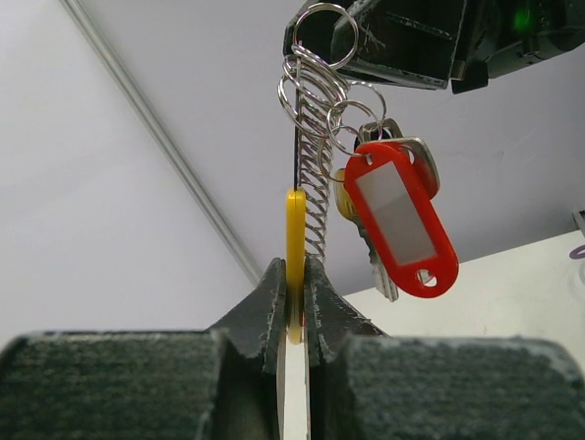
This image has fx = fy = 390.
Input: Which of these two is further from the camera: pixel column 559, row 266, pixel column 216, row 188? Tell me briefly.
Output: It would be pixel column 216, row 188.
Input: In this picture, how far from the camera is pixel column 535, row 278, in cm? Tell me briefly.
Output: 60.5 cm from the camera.
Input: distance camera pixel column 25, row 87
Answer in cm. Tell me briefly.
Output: The camera is 73.8 cm from pixel column 25, row 87.
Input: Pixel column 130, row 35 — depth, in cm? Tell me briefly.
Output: Approximately 87.1 cm.
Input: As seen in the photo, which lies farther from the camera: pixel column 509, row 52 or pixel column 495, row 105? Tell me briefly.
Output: Pixel column 495, row 105, it's more distant.
